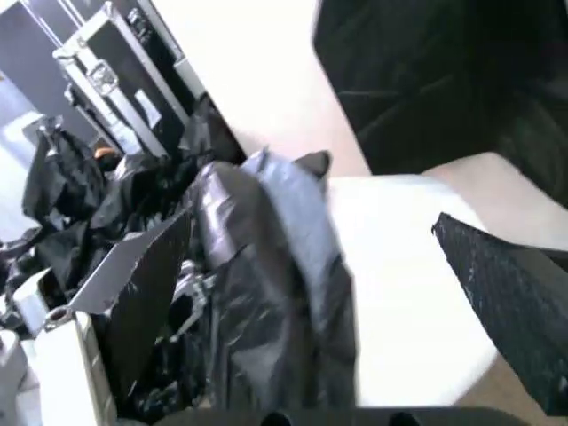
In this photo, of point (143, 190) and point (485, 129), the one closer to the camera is point (485, 129).
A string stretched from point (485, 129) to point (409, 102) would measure 10.6 cm.
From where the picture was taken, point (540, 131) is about 31.5 cm away.
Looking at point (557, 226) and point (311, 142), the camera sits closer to point (557, 226).
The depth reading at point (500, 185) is 45.4 cm.
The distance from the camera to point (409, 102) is 41.1 cm.
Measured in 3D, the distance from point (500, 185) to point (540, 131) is 15.7 cm.
